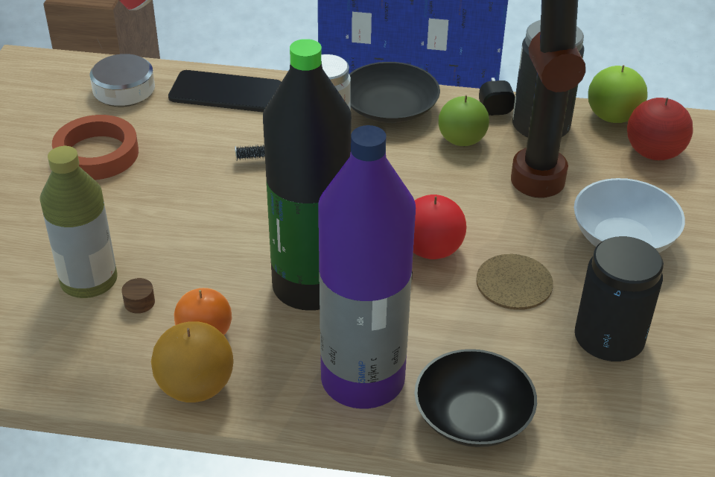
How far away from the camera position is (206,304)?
114.6 centimetres

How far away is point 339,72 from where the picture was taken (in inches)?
54.39

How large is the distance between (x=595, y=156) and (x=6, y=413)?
788 mm

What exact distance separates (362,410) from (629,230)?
1.379 feet

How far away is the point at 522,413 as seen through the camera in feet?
3.589

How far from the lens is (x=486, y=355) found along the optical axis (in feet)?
3.713

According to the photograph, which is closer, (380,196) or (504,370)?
(380,196)

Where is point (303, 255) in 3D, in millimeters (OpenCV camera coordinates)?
(-57, 18, 1161)

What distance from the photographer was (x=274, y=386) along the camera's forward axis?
3.728 feet

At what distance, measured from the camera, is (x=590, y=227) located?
1312mm

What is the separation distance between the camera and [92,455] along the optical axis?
6.642 ft

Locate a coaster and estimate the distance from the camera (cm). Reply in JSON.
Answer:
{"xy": [515, 282], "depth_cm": 124.9}

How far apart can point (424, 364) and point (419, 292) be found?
0.108 metres

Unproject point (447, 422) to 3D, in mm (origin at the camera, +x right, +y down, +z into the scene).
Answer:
(90, 184, 1099)

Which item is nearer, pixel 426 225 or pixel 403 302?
pixel 403 302

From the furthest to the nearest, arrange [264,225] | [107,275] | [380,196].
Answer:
[264,225] → [107,275] → [380,196]

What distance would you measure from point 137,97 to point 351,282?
24.32 inches

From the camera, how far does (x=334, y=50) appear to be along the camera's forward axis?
8.566 feet

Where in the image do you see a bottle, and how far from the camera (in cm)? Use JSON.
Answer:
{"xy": [365, 276], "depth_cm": 99.0}
